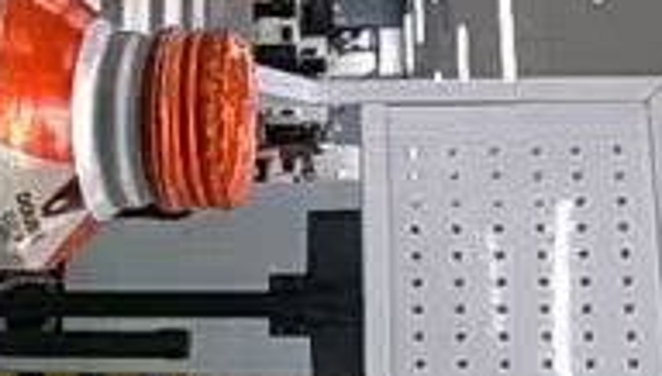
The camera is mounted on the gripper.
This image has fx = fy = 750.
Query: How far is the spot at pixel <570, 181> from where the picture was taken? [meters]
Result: approximately 0.478 m
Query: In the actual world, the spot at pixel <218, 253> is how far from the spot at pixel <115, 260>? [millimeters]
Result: approximately 301 mm
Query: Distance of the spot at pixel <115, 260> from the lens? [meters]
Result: approximately 2.134 m
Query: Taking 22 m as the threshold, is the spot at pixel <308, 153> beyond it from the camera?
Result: no
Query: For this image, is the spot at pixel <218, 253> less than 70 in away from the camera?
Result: no
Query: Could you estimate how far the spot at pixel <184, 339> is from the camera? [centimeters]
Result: approximately 164.0 cm
